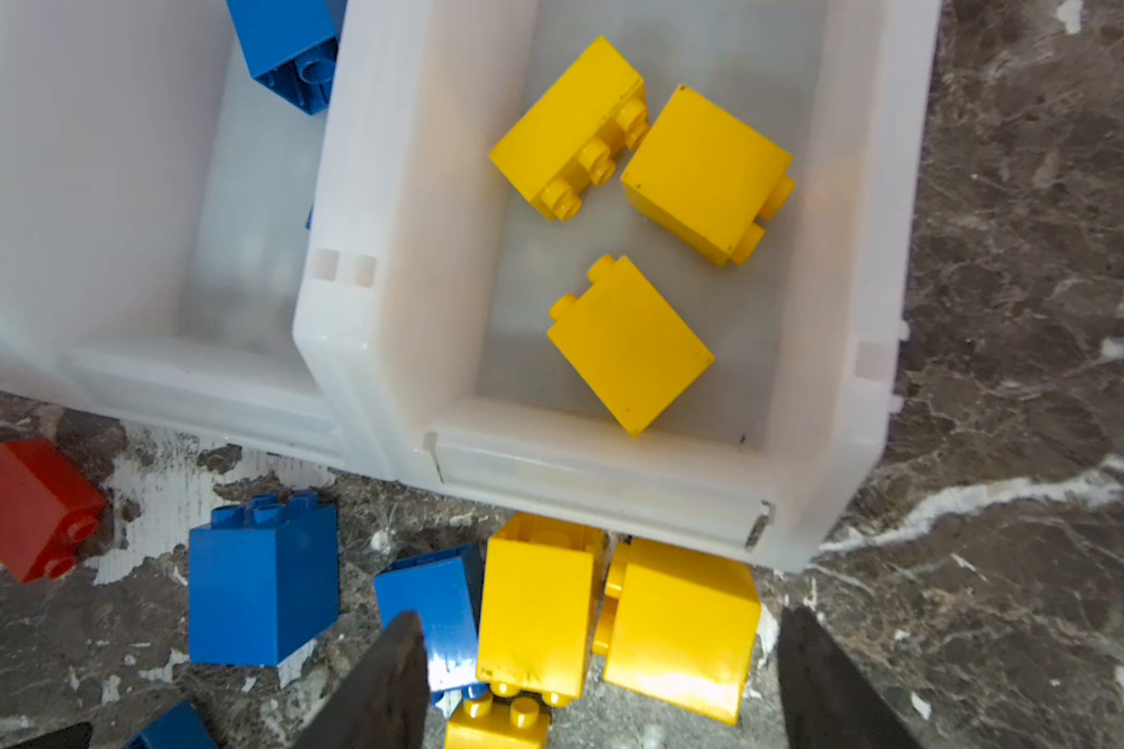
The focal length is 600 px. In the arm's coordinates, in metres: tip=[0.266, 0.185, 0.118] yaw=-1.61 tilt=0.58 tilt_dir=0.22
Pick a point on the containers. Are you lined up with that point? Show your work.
Containers: pixel (609, 472)
Where the gripper would land: (636, 523)
Offset right in the image ≈ -0.006 m
Offset up in the image ≈ 0.014 m
Image right, in the arm's axes = (cos(yaw), sin(yaw)) = (cos(-1.61), sin(-1.61)) = (-0.039, -0.999)
Image up, in the arm's axes = (-sin(yaw), cos(yaw)) = (0.999, -0.039)
Move = offset right · image right + offset up · image up = -0.006 · (-0.039, -0.999) + 0.014 · (0.999, -0.039) = (0.014, 0.005) m
New position = tip + move = (0.266, 0.185) + (0.014, 0.005) = (0.280, 0.190) m
Length of the move = √(0.014² + 0.005²) = 0.015 m
Lined up (within 0.02 m)? 0.015 < 0.02, so yes
